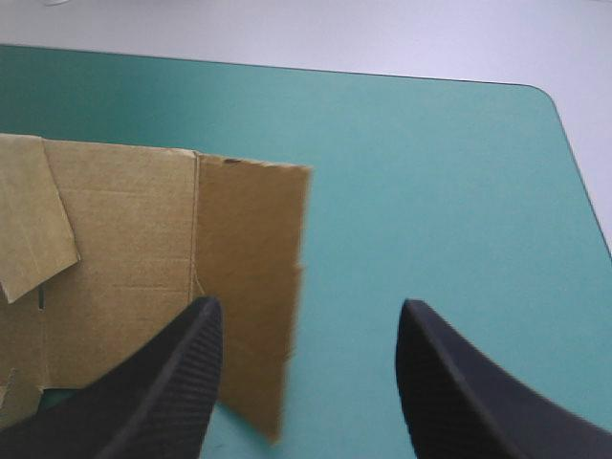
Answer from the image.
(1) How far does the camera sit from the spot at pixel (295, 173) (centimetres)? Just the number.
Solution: 30.1
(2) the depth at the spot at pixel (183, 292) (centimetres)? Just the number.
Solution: 34.4
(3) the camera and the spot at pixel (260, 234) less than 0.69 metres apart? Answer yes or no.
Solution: yes
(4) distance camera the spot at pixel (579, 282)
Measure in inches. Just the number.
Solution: 17.5
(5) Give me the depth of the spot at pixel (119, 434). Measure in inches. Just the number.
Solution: 2.5
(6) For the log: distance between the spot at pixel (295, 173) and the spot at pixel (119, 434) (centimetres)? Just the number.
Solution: 24.4
